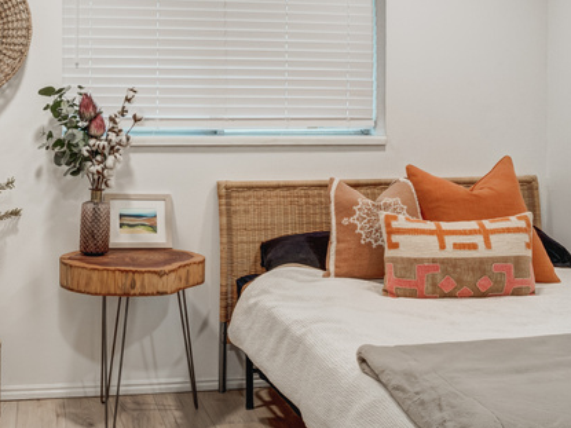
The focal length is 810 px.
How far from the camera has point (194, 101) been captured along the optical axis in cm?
386

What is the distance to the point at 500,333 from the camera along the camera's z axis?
2.75 meters

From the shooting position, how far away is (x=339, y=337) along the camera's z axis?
105 inches

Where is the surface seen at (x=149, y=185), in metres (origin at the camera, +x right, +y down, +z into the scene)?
(-0.64, -0.14, 3.77)

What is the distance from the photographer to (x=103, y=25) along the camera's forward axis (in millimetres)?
3703

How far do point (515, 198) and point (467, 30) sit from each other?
950 millimetres

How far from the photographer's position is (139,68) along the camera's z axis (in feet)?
12.3

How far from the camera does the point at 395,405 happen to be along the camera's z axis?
2.16 meters

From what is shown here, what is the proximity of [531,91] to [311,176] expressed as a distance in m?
1.26

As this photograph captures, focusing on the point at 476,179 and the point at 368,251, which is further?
the point at 476,179

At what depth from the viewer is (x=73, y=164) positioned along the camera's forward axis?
11.5 ft

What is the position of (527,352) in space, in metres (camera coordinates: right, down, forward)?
(0.67, 0.38, 2.44)

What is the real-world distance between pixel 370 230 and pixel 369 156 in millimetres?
620

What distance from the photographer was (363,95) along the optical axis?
13.5 ft

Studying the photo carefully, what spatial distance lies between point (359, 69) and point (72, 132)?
1.50 m

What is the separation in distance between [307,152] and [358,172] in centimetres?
28

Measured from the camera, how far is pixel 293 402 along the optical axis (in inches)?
109

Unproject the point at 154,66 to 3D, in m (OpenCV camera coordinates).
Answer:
(-0.63, -0.71, 3.78)

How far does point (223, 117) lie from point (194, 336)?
3.46 feet
